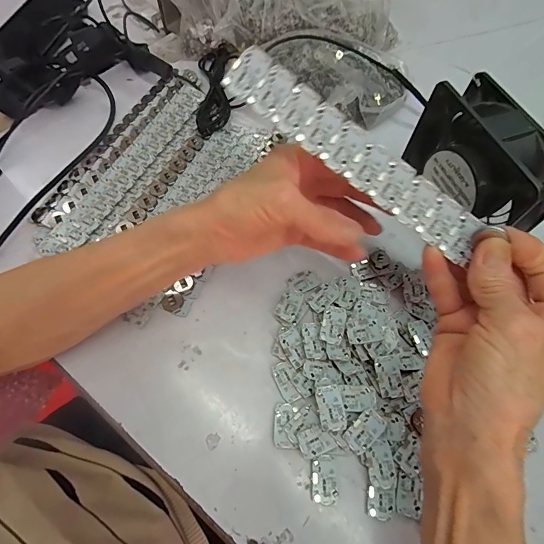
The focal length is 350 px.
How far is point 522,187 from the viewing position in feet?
0.764

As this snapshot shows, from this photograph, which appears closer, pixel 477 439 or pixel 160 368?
pixel 477 439

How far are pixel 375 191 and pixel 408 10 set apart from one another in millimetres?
466

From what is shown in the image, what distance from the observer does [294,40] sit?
0.381 m

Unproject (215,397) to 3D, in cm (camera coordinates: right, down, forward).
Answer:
(-4.3, 9.6, 27.1)

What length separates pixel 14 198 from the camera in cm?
35.5

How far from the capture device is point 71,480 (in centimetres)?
34.0

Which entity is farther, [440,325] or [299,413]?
[299,413]

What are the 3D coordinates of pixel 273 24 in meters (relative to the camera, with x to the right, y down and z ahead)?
(0.002, -0.285, 0.403)

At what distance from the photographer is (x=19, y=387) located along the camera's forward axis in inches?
40.20

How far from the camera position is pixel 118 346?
11.07 inches

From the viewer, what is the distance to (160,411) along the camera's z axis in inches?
10.39

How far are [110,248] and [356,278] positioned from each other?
198 millimetres

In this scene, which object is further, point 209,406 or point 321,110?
point 209,406

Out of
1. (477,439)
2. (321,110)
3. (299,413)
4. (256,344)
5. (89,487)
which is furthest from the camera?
(89,487)

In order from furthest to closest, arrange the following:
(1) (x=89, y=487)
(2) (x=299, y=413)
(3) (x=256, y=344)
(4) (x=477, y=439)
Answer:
(1) (x=89, y=487) > (3) (x=256, y=344) > (2) (x=299, y=413) > (4) (x=477, y=439)

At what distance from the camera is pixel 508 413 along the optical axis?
0.548 ft

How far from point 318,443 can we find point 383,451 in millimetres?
45

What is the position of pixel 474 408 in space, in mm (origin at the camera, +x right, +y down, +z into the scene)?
(99, 67, 175)

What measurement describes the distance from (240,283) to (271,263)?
0.034 m

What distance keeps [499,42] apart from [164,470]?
0.652 meters

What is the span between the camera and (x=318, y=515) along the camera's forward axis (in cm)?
23.8

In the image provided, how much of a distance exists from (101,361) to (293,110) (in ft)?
0.755
